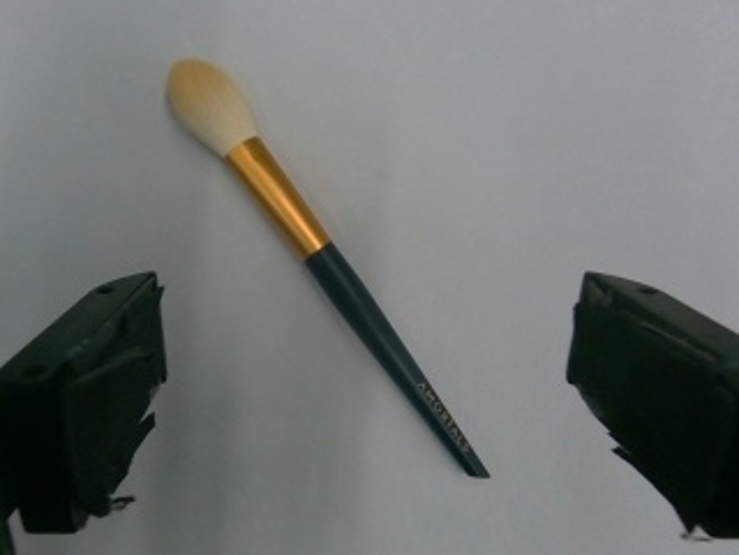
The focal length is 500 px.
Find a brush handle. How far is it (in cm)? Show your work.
Position in the image: (342, 285)
Edge pixels: (318, 253), (484, 475)
Apparent size = sqrt((484 - 318)**2 + (475 - 253)**2) = 277 px
True size ~ 10.3 cm
Depth = focal length * true size / apparent size = 500 * 10.3 / 277 = 18.6 cm
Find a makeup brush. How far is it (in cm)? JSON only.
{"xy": [206, 100], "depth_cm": 17.2}
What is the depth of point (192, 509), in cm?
17.8
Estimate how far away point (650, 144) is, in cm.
20.5
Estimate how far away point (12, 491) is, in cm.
6.8
